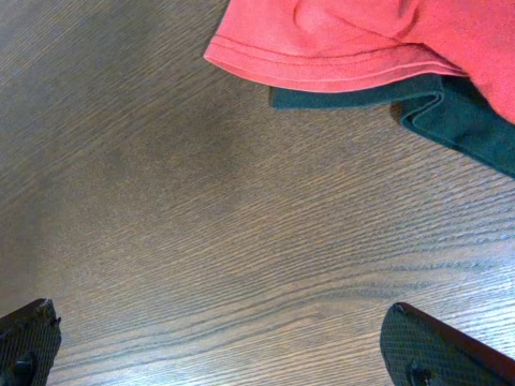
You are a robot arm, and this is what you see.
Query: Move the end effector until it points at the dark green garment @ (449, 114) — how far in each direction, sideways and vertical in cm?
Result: 12.3 cm to the right, 3.2 cm up
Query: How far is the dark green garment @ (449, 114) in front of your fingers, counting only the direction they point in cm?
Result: approximately 11.7 cm
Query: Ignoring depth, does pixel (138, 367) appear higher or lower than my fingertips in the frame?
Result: lower
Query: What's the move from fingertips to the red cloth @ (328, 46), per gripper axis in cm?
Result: 6.4 cm to the right, 6.4 cm up, 15.4 cm forward
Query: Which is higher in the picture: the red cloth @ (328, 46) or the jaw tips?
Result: the red cloth @ (328, 46)
